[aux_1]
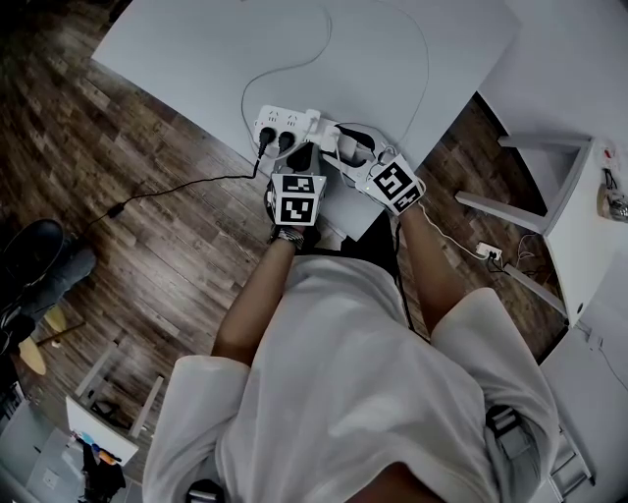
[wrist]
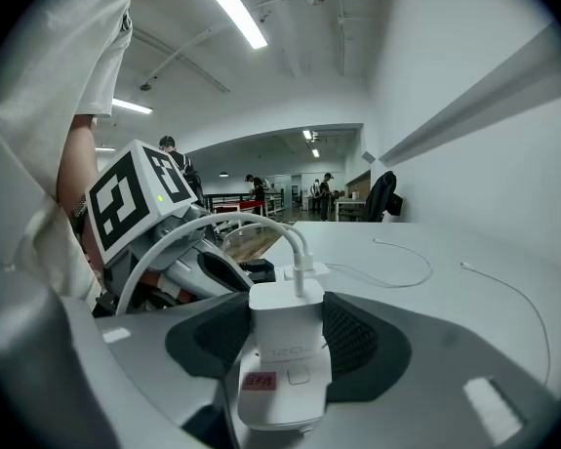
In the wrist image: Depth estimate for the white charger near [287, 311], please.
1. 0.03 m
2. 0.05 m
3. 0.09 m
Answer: 3.
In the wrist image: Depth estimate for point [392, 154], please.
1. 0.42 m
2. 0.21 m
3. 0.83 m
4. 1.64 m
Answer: 4.
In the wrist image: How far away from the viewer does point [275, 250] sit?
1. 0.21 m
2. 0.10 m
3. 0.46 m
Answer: 3.
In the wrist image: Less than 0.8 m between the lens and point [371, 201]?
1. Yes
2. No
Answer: 2.
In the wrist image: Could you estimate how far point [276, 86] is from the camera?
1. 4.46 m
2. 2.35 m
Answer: 2.
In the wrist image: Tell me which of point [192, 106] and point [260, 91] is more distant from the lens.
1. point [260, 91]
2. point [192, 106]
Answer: 2.
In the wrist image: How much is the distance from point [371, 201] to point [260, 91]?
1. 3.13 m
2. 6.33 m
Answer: 1.
